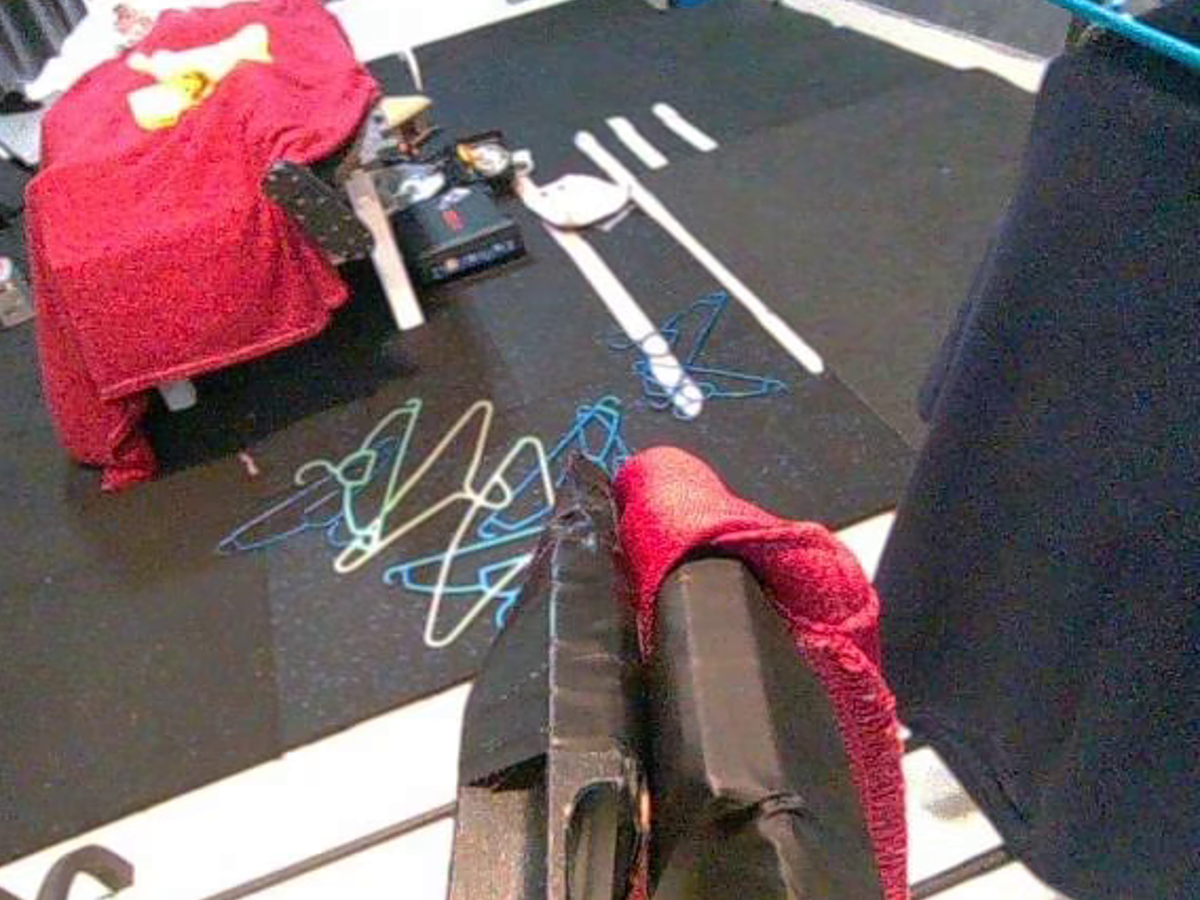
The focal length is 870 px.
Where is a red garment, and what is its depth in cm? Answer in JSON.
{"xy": [170, 271], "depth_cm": 123.3}
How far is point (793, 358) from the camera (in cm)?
133.5
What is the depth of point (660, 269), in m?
1.584
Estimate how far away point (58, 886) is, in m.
0.828
